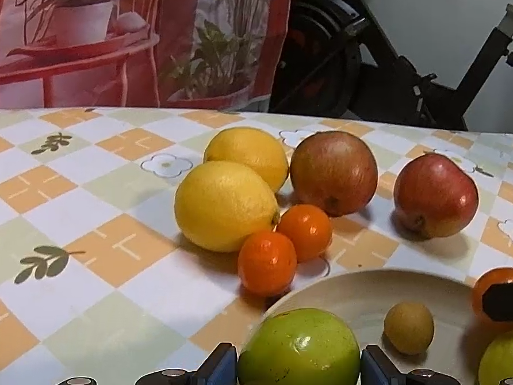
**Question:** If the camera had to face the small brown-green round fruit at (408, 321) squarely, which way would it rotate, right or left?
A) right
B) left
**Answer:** A

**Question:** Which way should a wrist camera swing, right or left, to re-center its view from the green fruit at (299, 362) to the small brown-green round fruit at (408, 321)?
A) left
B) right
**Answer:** B

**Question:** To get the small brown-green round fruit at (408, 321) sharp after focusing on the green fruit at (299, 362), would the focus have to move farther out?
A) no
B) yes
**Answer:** B

